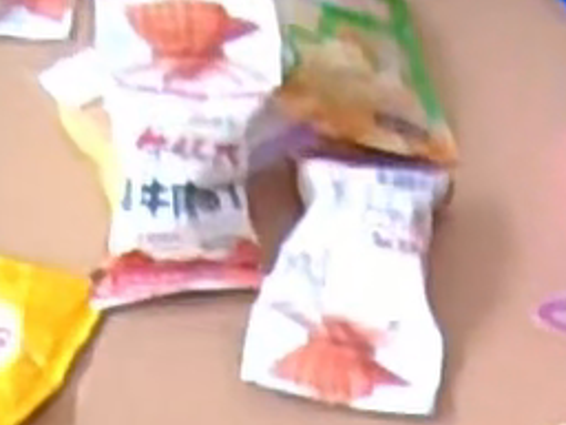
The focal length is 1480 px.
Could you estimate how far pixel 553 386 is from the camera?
1.940 feet

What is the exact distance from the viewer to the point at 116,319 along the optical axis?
607 millimetres

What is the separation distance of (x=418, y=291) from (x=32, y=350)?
159 mm

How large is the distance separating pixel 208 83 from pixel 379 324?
0.12 m

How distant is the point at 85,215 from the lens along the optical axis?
67.1 centimetres

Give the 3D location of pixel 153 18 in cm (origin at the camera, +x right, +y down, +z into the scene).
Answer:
(-5.5, -8.2, 63.4)

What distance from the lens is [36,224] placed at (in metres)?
0.67

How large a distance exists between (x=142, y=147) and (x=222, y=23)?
0.233 ft

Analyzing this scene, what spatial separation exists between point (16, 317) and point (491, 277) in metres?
0.20

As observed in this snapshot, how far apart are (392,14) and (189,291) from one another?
207 mm

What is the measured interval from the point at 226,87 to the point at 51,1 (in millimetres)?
177

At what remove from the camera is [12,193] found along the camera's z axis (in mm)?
678

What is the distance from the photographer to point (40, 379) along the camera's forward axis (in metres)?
0.58

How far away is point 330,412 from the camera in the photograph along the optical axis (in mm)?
578

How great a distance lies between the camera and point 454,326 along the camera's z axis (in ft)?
2.01

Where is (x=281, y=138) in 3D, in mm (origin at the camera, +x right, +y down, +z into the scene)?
(-1, -33, 662)

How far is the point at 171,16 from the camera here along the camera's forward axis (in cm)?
63.8

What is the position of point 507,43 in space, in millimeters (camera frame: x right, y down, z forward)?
(111, -84, 747)
